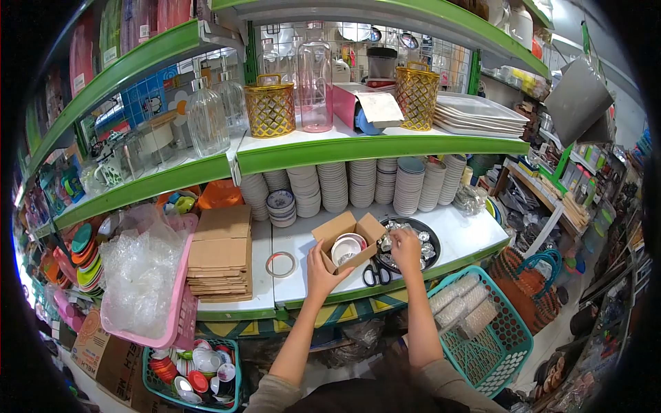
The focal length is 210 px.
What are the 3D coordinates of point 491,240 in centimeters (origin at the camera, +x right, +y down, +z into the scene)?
(58.6, 13.4, 62.5)

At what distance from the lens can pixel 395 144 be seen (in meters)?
0.40

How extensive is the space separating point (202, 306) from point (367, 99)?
0.66 meters

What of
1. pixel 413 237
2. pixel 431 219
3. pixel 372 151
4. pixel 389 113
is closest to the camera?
pixel 389 113

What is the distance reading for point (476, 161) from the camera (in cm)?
254.8

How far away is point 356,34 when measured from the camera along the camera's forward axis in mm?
1750

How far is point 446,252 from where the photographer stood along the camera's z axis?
0.59 meters

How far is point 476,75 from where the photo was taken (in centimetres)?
61.7

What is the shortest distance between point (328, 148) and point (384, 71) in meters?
0.35

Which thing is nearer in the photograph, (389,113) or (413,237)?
(389,113)

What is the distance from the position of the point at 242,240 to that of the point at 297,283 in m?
0.19

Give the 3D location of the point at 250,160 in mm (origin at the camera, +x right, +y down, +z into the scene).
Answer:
(-147, -78, 341)

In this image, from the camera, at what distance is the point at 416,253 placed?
0.46 metres

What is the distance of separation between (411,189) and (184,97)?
2.261 ft

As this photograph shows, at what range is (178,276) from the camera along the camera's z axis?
37.1 cm

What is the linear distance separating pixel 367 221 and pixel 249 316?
0.41 m

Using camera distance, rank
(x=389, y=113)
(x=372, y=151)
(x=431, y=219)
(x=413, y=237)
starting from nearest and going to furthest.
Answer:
1. (x=389, y=113)
2. (x=372, y=151)
3. (x=413, y=237)
4. (x=431, y=219)

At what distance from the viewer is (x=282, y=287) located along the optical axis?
1.740ft

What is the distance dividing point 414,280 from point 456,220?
1.343ft

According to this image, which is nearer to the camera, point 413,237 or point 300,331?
point 300,331

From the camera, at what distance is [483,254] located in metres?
0.67

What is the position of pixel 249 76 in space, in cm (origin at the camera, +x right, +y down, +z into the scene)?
(-25.2, -37.9, 50.1)
